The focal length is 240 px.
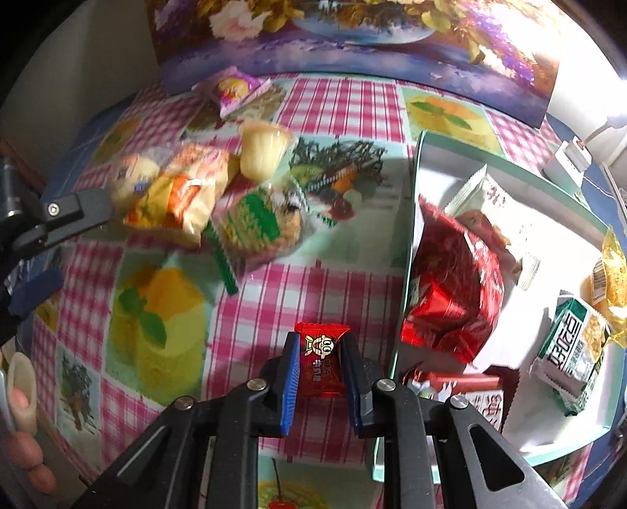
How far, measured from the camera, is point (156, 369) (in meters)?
0.14

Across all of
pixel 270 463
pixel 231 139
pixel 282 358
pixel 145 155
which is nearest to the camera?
pixel 282 358

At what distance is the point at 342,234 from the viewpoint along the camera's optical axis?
159 mm

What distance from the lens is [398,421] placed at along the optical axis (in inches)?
2.27

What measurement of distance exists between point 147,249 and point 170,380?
0.11m

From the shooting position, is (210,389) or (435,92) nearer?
(210,389)

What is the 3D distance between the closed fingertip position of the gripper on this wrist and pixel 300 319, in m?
0.02

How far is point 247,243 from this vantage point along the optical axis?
0.450ft

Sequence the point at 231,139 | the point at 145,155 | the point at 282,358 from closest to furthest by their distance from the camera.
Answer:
the point at 282,358, the point at 145,155, the point at 231,139

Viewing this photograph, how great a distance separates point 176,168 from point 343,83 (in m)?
0.22

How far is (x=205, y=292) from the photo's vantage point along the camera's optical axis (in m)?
0.15

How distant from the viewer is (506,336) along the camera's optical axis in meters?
0.13

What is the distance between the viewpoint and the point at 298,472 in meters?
0.12

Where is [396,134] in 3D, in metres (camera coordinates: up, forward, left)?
(0.130, 0.186, -0.073)

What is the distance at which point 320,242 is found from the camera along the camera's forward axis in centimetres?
15.9

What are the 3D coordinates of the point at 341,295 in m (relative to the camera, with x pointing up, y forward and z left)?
(-0.012, 0.147, -0.015)

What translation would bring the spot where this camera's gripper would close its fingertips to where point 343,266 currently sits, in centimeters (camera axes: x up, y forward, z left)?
(4.2, 2.4, -1.5)

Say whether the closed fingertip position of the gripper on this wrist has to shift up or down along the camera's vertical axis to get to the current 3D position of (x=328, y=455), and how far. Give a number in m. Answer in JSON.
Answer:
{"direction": "down", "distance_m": 0.074}

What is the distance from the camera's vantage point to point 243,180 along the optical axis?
0.591 ft

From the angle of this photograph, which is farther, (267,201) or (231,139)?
(231,139)

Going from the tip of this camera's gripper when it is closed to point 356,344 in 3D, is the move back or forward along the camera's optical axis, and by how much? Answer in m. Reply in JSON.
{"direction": "back", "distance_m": 0.026}

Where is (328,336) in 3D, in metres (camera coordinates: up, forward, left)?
(-0.029, 0.111, -0.005)

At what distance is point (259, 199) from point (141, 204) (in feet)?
0.27

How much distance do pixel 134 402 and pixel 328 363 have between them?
16.7cm

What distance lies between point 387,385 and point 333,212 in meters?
0.12

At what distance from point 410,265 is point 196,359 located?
0.15 m
